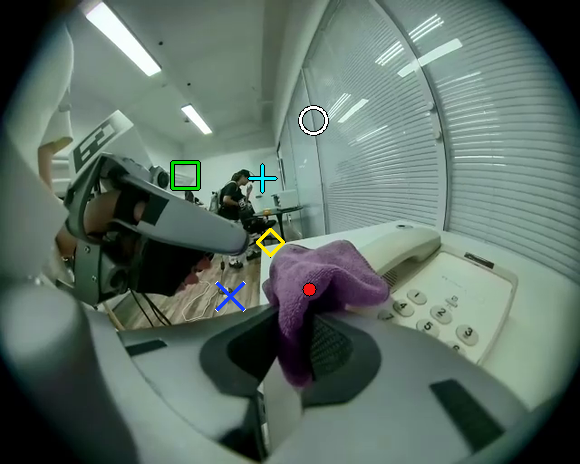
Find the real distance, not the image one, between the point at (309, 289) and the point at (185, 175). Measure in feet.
15.7ft
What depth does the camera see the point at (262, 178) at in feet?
13.6ft
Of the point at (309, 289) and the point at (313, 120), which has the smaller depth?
the point at (309, 289)
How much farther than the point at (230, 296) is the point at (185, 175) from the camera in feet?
6.0ft
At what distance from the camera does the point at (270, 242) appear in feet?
9.5ft
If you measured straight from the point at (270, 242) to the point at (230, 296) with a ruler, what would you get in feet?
5.3ft
